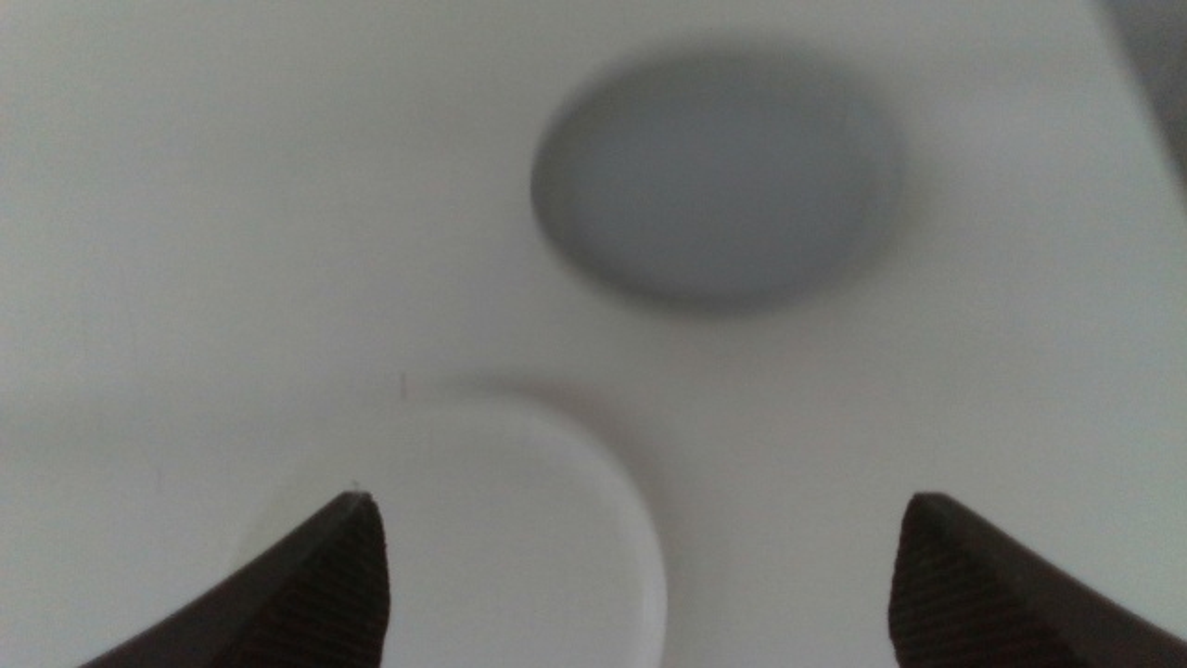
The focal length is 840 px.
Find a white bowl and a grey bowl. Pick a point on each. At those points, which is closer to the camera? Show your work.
White bowl: at (510, 546), depth ≈ 35.7 cm
Grey bowl: at (714, 177), depth ≈ 43.8 cm
Compare the depths: 35.7 < 43.8
Closer to the camera: white bowl
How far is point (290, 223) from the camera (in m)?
0.473
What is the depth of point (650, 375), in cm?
38.8
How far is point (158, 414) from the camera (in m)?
0.417
